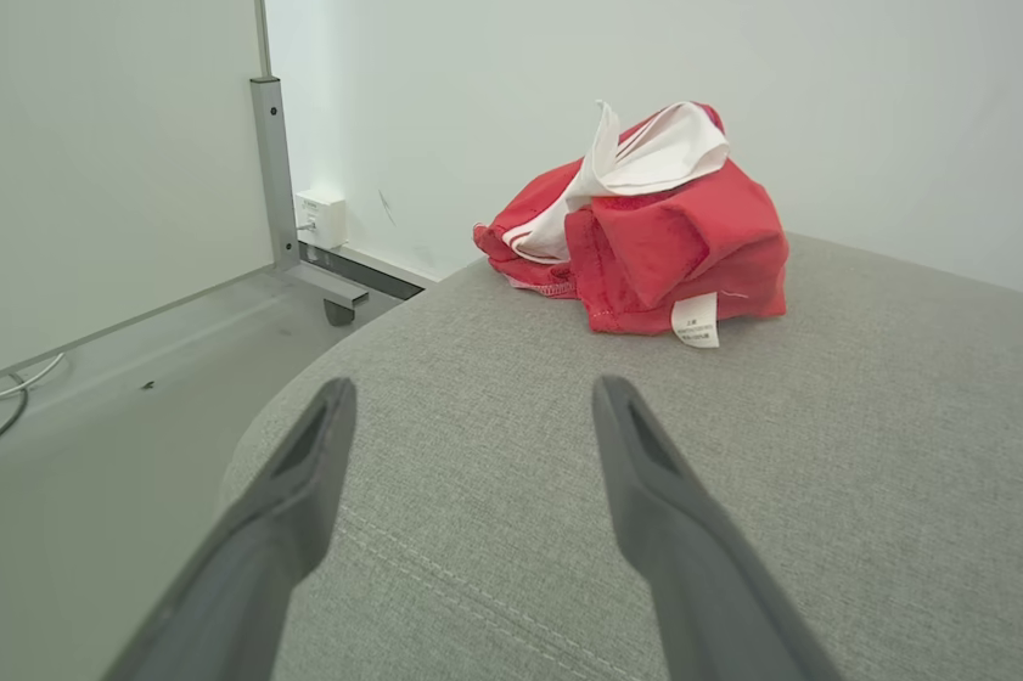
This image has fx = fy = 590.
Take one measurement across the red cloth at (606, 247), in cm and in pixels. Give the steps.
Physical size ≈ 19.2 cm
Edge pixels: (479, 248), (787, 246)
Apparent size = √((787 - 479)² + (248 - 246)²) = 308 px
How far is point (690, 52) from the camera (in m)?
0.665
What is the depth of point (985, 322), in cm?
36.3
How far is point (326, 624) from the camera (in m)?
0.237
